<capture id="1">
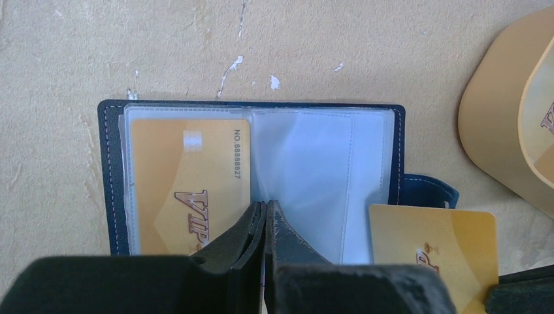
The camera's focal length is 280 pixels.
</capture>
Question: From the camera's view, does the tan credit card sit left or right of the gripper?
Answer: Right.

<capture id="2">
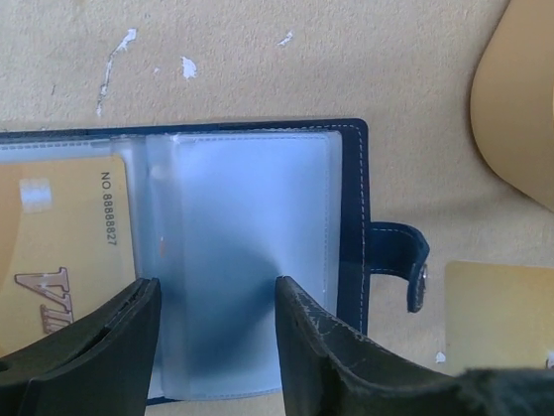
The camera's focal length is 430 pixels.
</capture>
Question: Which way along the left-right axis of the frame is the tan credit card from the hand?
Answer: Left.

